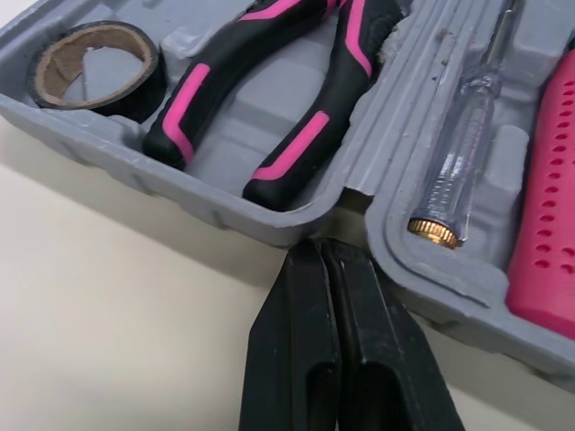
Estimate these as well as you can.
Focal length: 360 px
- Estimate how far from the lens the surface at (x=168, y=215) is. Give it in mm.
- Approximately 105 millimetres.
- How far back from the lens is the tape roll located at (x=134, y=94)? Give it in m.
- I'd say 0.111 metres.
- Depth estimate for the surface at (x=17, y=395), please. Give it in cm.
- Its depth is about 8.4 centimetres.
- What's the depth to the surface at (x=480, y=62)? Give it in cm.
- It's roughly 11.9 centimetres from the lens.
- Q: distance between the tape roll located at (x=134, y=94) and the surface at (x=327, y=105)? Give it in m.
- 0.060 metres or so.
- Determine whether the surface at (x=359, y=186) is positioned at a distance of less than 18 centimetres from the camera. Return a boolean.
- true
